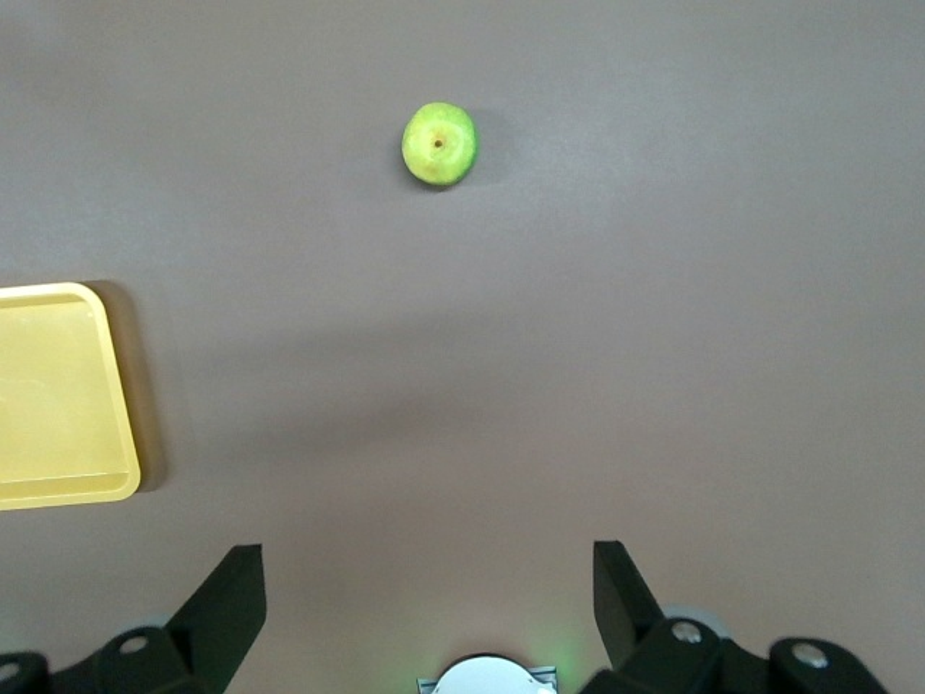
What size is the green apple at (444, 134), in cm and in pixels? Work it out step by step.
True size ≈ 7.8 cm
Opposite edges: (422, 180), (458, 108)
Apparent size = √((458 − 422)² + (180 − 108)²) = 80 px
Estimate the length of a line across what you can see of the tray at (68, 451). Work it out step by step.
True size ≈ 26.6 cm
Opposite edges: (55, 283), (71, 504)
Apparent size = √((71 − 55)² + (504 − 283)²) = 222 px
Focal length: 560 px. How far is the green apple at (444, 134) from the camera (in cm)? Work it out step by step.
Depth = focal length × true size / apparent size = 560 × 7.8 / 80 = 54.6 cm
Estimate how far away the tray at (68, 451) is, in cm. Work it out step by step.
Depth = focal length × true size / apparent size = 560 × 26.6 / 222 = 67.1 cm
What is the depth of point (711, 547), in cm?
69.9
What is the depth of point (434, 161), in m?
0.552
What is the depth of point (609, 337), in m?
0.647
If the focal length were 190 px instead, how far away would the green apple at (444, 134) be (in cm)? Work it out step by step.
Depth = focal length × true size / apparent size = 190 × 7.8 / 80 = 18.5 cm
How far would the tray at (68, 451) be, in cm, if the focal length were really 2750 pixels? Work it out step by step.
Depth = focal length × true size / apparent size = 2750 × 26.6 / 222 = 329.5 cm
